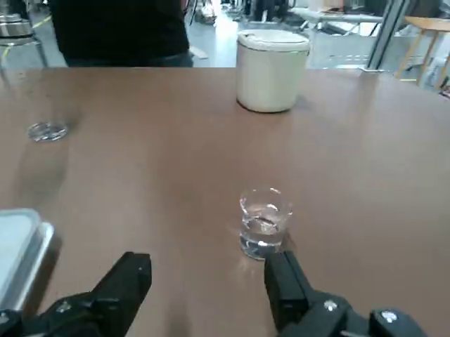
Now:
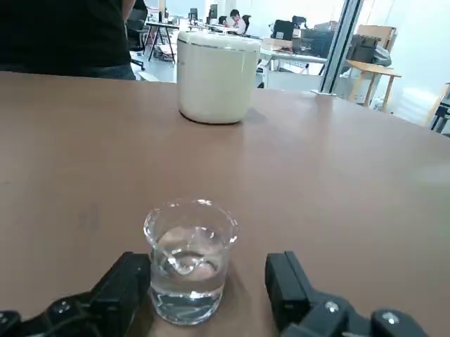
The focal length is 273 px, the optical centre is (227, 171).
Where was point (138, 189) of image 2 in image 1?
[217, 173]
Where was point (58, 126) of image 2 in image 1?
[148, 119]
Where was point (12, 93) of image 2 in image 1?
[107, 90]
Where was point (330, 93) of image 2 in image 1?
[377, 68]
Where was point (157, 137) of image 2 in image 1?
[223, 127]
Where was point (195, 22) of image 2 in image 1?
out of view
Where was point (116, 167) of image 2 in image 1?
[199, 155]
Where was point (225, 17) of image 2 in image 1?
out of view
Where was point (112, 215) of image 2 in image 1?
[205, 191]
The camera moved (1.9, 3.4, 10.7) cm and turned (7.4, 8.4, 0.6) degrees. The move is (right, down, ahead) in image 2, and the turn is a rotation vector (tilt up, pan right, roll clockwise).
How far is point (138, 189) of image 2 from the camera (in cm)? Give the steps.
Match in image 1: (217, 173)
Lens distortion: small
With the camera's turn undone = (217, 173) rotated by (-7.4, -8.4, -0.6) degrees = (176, 209)
Parallax in x = 176 − 138 = 38 px
Pixels from centre = 176 − 227 = -51 px
Depth = (focal length × move right − pixels from centre × move ahead) / parallax = (273 × 1.9 − (-51) × 10.7) / 38 = (518.7 − (-545.7)) / 38 = 1064.4 / 38 = 28.0 cm
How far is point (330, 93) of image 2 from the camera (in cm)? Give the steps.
Match in image 1: (377, 68)
Lens distortion: small
With the camera's turn undone = (377, 68) rotated by (-7.4, -8.4, -0.6) degrees = (323, 111)
Parallax in y = 111 − 93 = 18 px
Pixels from centre = 111 − 171 = -60 px
Depth = (focal length × move down − pixels from centre × move ahead) / parallax = (273 × 3.4 − (-60) × 10.7) / 18 = (928.2 − (-642)) / 18 = 1570.2 / 18 = 87.2 cm
